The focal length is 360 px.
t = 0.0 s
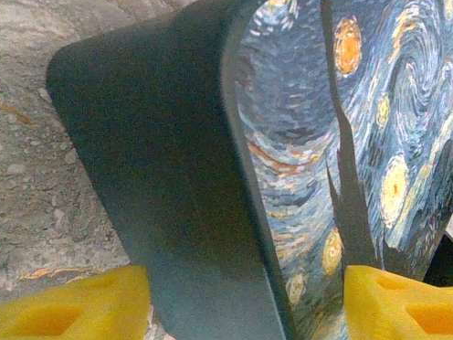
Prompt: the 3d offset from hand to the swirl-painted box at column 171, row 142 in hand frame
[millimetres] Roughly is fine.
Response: 14 millimetres left, 44 millimetres up and 7 millimetres back in the gripper frame.

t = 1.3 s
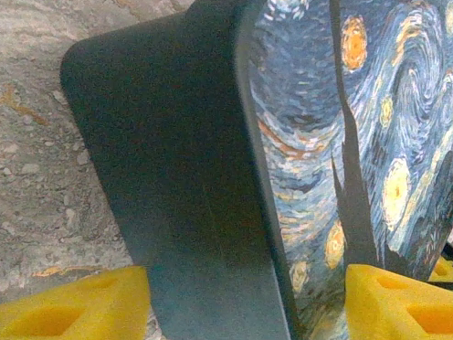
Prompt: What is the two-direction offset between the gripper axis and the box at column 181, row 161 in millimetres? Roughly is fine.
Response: Move 13 millimetres left and 37 millimetres up to align with the box at column 181, row 161.

